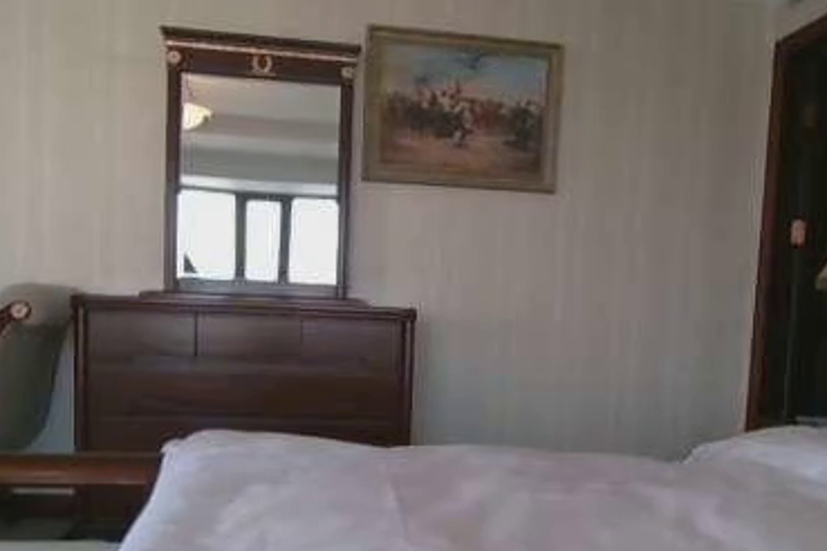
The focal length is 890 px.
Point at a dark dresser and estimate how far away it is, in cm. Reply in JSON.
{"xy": [169, 363], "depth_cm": 298.4}
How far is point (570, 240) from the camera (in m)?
3.697
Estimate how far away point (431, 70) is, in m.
3.503
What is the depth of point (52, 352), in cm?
306.2
